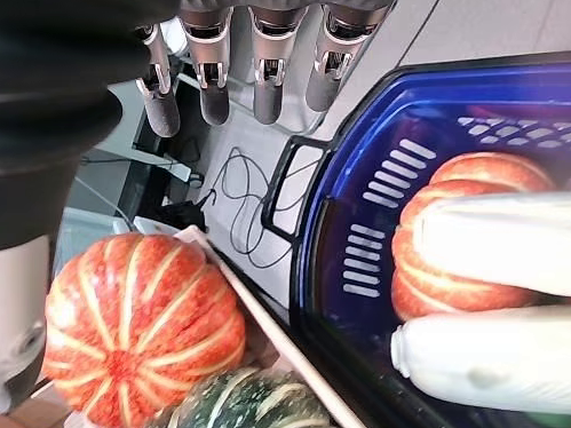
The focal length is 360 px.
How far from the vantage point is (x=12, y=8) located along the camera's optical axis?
0.129 feet

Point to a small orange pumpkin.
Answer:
[446,292]

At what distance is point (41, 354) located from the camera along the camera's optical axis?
0.073 meters

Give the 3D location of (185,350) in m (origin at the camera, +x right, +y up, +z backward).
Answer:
(-0.102, -0.140, -0.362)

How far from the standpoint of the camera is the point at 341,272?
19.86 inches

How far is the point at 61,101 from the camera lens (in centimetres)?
5.0

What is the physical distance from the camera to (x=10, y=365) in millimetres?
63

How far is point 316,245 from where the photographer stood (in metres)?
0.468

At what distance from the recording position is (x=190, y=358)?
0.361m

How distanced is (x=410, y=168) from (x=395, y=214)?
65 millimetres

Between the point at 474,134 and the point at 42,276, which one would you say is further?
the point at 474,134

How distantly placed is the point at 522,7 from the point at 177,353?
0.982 metres

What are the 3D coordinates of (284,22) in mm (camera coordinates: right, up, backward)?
(-1, 67, -128)

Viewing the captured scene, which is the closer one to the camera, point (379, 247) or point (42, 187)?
point (42, 187)

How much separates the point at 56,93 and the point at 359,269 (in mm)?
490

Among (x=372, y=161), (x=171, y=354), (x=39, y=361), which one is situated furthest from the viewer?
(x=372, y=161)

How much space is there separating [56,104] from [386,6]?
8.7cm

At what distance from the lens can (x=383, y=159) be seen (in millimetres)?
459
